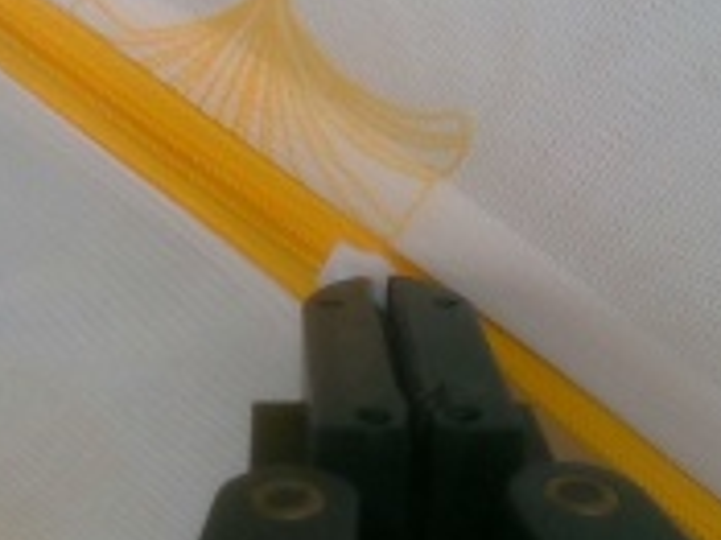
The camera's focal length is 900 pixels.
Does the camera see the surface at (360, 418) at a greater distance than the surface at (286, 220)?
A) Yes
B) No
B
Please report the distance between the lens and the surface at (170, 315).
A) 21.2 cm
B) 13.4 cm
B
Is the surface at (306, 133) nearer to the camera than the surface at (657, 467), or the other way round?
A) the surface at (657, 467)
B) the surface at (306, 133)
A
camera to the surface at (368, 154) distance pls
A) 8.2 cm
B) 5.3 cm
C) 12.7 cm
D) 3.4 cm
C
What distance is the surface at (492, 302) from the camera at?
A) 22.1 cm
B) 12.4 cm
B
